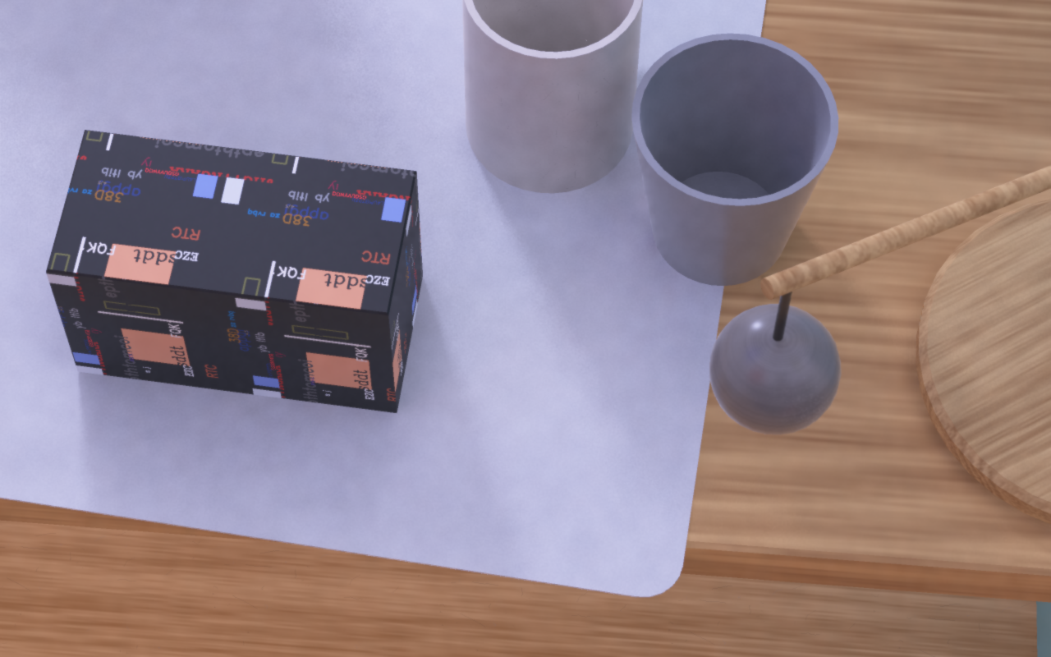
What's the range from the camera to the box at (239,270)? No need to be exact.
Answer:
~92 centimeters.
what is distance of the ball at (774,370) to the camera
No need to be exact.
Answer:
~79 centimeters.
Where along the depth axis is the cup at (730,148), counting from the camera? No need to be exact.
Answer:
~102 centimeters.
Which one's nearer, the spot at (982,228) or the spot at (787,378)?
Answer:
The spot at (787,378).
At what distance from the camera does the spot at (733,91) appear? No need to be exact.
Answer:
~100 centimeters.
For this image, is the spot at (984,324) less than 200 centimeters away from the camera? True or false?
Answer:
True.
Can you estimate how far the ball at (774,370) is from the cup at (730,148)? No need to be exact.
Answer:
~24 centimeters.
